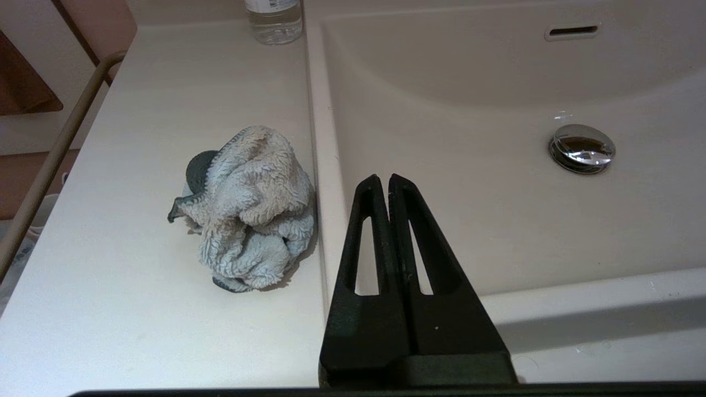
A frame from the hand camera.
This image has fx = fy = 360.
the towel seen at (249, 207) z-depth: 8.3 in
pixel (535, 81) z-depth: 16.5 in
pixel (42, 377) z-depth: 8.5 in
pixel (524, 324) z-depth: 7.1 in
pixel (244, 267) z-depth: 8.8 in
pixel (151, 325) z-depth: 9.3 in
